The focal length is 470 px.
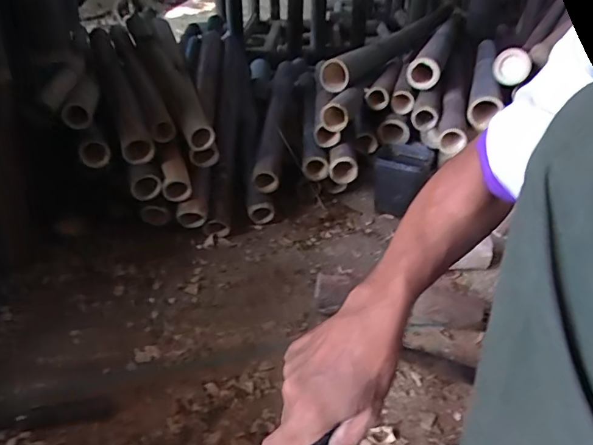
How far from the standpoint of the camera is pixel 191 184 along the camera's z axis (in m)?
0.847

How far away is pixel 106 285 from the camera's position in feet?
2.607

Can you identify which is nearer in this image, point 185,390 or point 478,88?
point 185,390

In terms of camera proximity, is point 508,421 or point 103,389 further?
point 103,389

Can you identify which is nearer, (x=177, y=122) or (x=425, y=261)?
(x=425, y=261)

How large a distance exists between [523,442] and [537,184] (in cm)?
23.0

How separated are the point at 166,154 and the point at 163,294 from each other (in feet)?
0.824

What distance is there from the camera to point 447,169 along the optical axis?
1.505 ft

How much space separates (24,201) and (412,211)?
27.43 inches

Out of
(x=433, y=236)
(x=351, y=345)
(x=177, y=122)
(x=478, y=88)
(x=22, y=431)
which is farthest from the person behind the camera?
(x=478, y=88)

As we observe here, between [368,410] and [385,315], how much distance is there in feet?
0.241

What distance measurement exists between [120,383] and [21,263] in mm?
328

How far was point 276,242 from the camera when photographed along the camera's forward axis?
0.906m

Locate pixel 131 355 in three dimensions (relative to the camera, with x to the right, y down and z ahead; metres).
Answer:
(-0.240, 0.194, 0.680)

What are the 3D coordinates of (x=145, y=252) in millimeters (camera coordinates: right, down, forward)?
(-280, 56, 868)

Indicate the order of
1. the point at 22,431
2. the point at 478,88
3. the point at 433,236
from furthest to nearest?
1. the point at 478,88
2. the point at 22,431
3. the point at 433,236

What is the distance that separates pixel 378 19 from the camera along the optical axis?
2508mm

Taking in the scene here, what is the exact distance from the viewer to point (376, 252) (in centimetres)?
88.7

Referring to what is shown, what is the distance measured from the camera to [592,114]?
0.891 ft

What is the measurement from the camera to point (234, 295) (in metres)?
0.781

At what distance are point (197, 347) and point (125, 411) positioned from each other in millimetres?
129

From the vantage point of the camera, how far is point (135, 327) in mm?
732

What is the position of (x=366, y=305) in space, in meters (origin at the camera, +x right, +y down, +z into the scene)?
(0.058, 0.068, 0.385)
